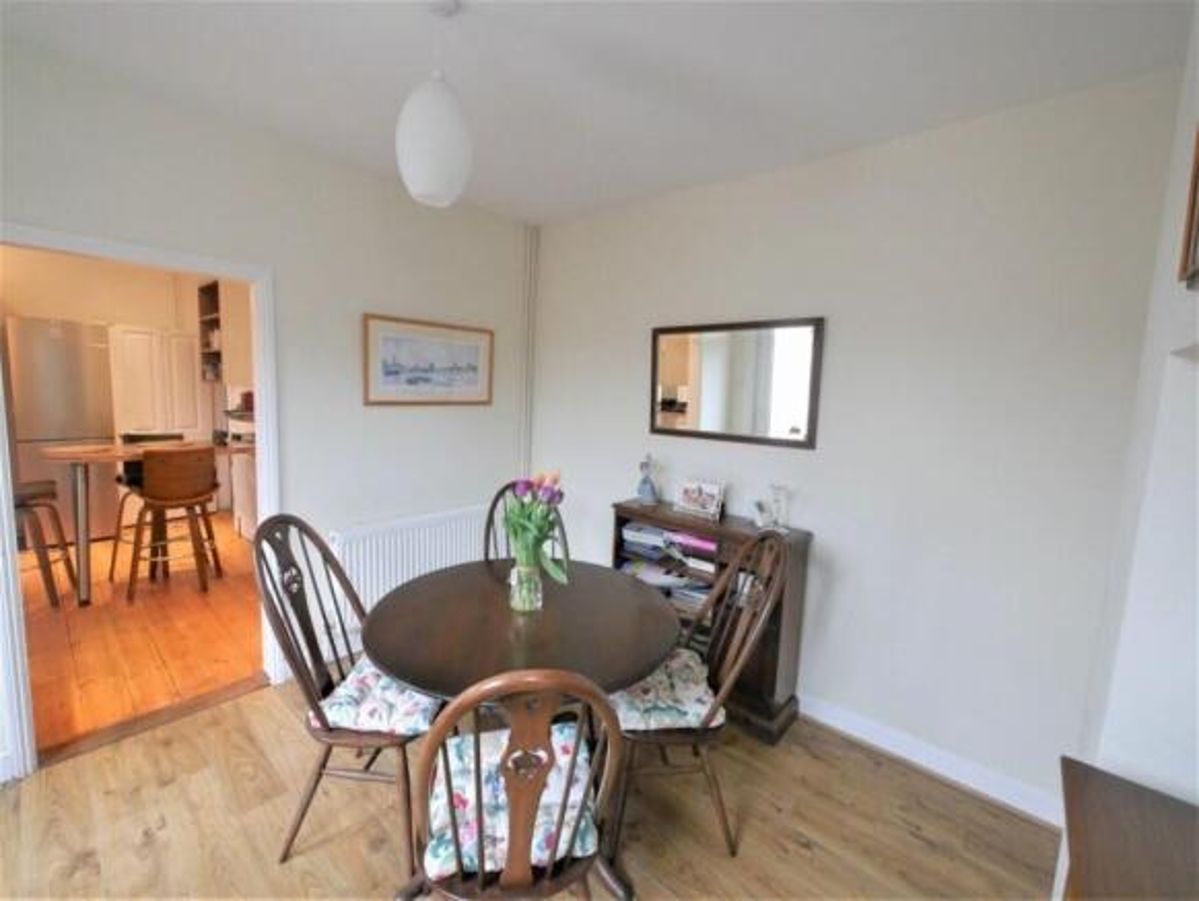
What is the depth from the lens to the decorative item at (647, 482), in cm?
276.7
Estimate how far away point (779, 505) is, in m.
2.232
